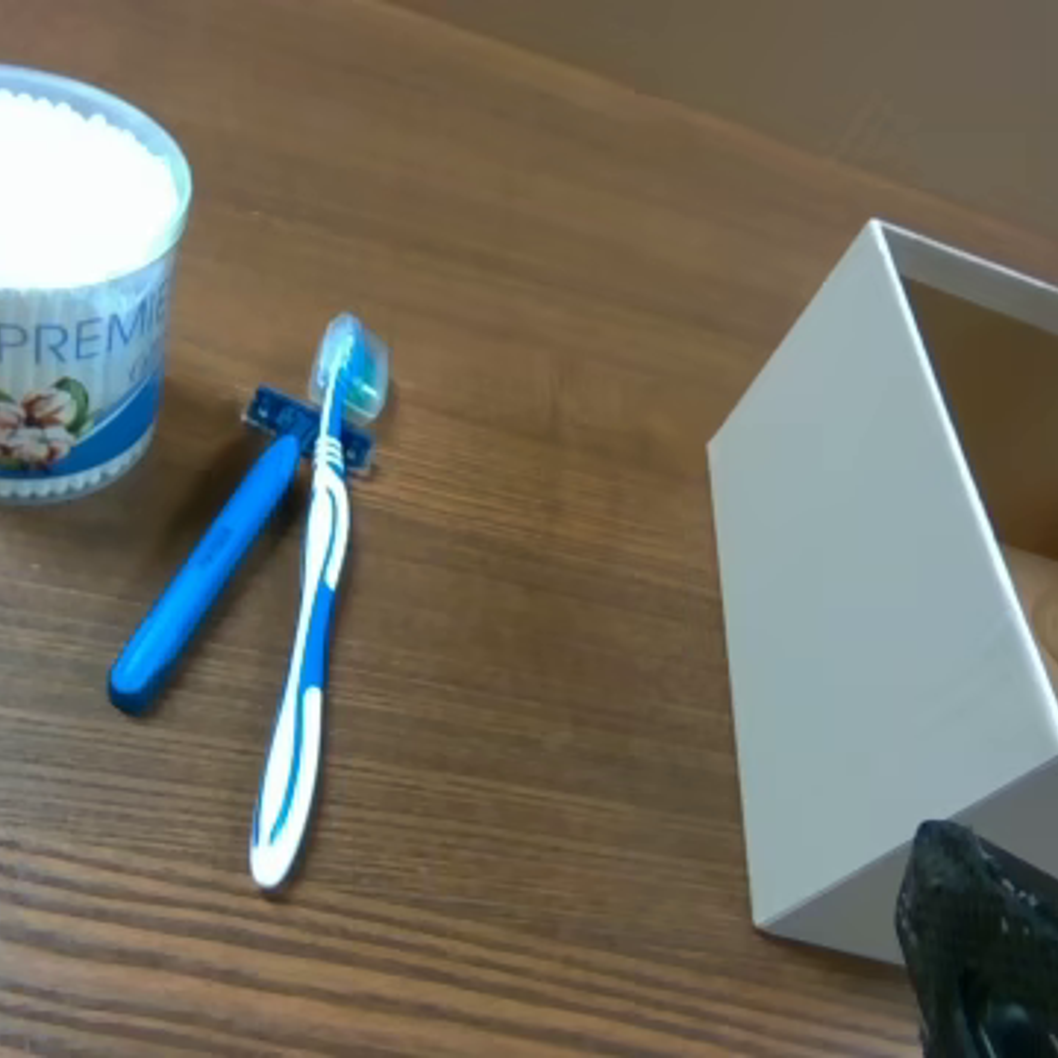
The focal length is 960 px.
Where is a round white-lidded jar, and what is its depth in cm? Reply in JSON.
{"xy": [7, 186], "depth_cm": 21.9}
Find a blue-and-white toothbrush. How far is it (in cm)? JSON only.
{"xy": [351, 362], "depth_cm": 30.7}
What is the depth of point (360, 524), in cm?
29.0
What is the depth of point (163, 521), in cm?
26.8
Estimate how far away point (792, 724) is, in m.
0.26
